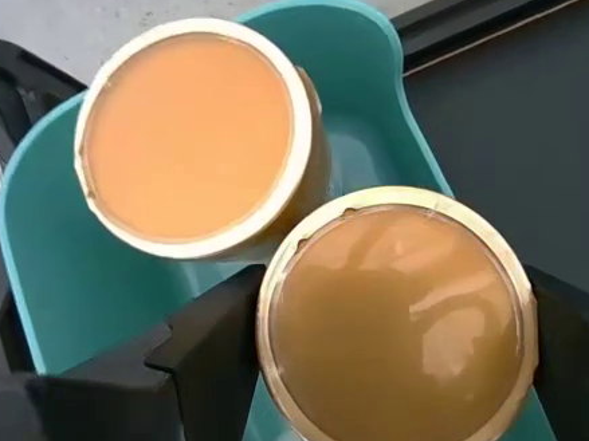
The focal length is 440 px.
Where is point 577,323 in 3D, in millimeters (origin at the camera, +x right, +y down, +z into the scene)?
(50, 18, 71)

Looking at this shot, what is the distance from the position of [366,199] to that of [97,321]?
120 millimetres

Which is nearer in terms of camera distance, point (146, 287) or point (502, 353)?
point (502, 353)

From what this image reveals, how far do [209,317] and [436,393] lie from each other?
1.85 inches

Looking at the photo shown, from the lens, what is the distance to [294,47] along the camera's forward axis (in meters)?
0.153

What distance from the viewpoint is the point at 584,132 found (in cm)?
18.6

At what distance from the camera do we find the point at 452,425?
8.4 cm

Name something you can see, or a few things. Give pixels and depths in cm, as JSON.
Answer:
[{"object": "green tray", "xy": [372, 51], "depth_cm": 14.6}, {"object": "wide tan-orange lid", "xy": [393, 311], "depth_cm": 8.7}]

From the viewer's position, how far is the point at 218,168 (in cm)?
10.0

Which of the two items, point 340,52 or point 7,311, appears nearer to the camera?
point 340,52

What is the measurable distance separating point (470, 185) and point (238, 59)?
135 millimetres

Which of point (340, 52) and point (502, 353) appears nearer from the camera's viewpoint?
point (502, 353)

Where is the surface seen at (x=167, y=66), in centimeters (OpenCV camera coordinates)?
(-2.9, -3.6, 10.6)

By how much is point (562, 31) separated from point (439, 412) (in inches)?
7.69

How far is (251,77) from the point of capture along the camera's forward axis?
100 mm

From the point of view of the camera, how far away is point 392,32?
134 mm

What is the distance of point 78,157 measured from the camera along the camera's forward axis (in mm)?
104

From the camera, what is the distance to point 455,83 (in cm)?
20.1
